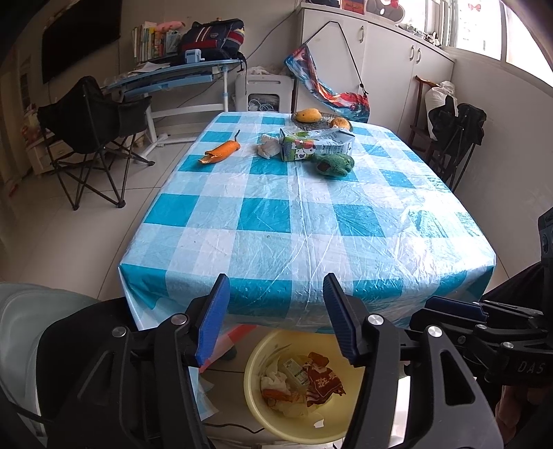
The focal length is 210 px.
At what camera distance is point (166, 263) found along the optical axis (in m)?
0.176

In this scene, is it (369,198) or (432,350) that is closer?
(432,350)

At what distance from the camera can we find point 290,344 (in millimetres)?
399

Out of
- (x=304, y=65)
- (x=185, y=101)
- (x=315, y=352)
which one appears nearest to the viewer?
(x=315, y=352)

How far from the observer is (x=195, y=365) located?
6.0cm

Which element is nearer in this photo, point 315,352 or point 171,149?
point 315,352

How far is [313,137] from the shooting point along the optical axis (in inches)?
12.83

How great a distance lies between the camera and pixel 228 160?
1.063 ft

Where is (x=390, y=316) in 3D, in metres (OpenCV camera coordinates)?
(0.137, 0.109, 0.208)

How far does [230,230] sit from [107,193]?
1.198m

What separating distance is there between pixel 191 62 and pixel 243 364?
1.256 m

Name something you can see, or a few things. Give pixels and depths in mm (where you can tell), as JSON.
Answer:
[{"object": "milk carton", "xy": [315, 147], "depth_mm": 314}, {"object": "crumpled tissue", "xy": [268, 149], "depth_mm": 326}, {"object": "tabletop", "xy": [304, 221], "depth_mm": 230}, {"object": "yellow bin", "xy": [256, 390]}]

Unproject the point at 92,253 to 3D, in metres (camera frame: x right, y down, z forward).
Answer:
(-0.795, 0.127, 0.669)

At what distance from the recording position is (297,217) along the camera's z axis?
23.5 cm

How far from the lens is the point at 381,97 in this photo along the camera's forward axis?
113.5cm

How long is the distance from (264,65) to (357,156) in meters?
1.274

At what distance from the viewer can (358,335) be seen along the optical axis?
0.069 meters

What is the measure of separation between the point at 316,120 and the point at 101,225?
1029 mm
